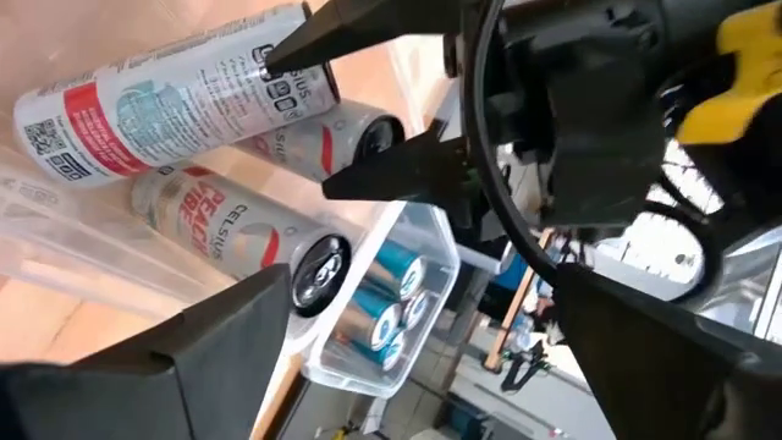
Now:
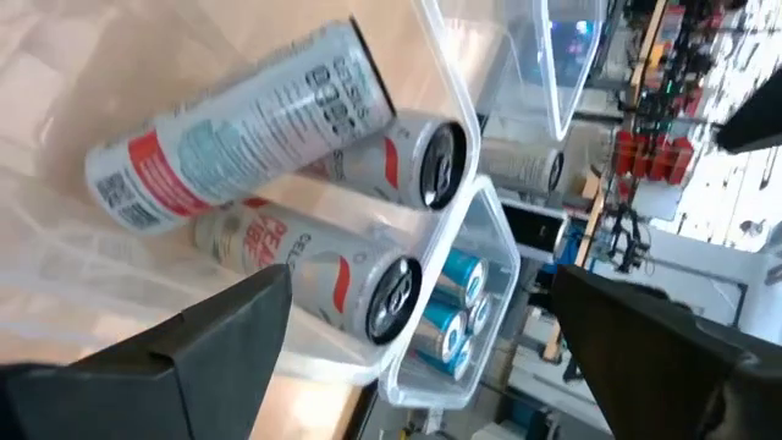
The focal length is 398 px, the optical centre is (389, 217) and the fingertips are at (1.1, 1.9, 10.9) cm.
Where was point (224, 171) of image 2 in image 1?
[162, 133]
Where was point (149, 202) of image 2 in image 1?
[81, 154]
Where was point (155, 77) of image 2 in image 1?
[104, 32]
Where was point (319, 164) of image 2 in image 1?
[264, 142]
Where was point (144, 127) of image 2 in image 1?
[84, 78]
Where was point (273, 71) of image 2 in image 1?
[222, 42]
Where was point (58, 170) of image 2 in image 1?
out of view
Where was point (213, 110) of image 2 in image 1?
[157, 71]
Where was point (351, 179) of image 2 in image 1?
[291, 160]
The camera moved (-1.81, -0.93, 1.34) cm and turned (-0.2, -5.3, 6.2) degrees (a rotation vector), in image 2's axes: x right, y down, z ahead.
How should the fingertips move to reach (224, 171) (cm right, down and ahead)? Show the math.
Match in image 1: (162, 133)
Lens distortion: small
Corrected for the turn = (162, 133) rotated by (0.2, 5.3, -6.2) degrees = (201, 157)
Shift in x = 201 - 224 = -23 px
Pixels from centre = 201 - 389 = -188 px
Depth = (focal length * move right - pixels from centre * move ahead) / shift = (398 * (-1.81) - (-188) * 1.34) / (-23) = (-720.38 - (-251.92)) / (-23) = -468.46 / (-23) = 20.4 cm
Right of the camera = (x - centre x) * depth / focal length = (224 - 389) * 20.4 / 398 = -8.5 cm
Down from the camera = (y - centre y) * depth / focal length = (171 - 217) * 20.4 / 398 = -2.4 cm
From the fingertips = (right, down, depth) - fingertips = (-8.5, -2.4, 20.4) - (1.1, 1.9, 10.9) = (-9.6, -4.3, 9.5) cm
Between the fingers? no
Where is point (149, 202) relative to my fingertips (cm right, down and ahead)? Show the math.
Match in image 1: (81, 154)
Lens distortion: small, but there's too little parallax to triangulate reliably
Depth by eye: about 20.3 cm
Right of the camera: about -12.4 cm
Down from the camera: about -0.8 cm
From the fingertips = (right, down, depth) - fingertips = (-12.4, -0.8, 20.3) - (1.1, 1.9, 10.9) = (-13.5, -2.7, 9.4) cm
Between the fingers? no
